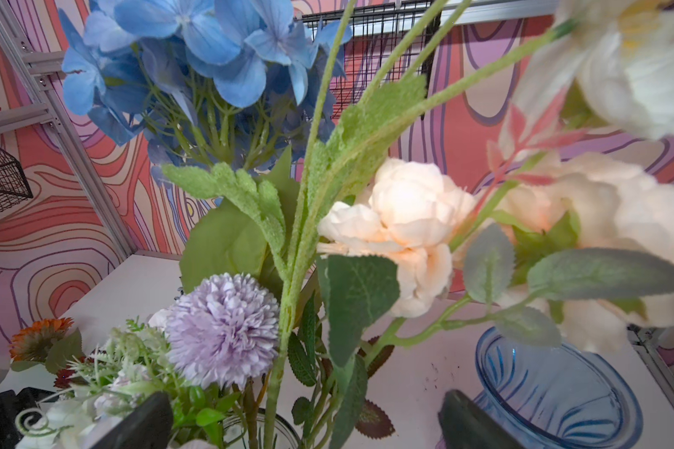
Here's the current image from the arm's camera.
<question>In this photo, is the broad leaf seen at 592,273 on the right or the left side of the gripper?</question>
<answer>Right</answer>
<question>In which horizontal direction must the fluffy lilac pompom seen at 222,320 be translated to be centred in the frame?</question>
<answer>Right</answer>
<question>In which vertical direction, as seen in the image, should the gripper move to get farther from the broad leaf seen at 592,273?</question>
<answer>Down</answer>
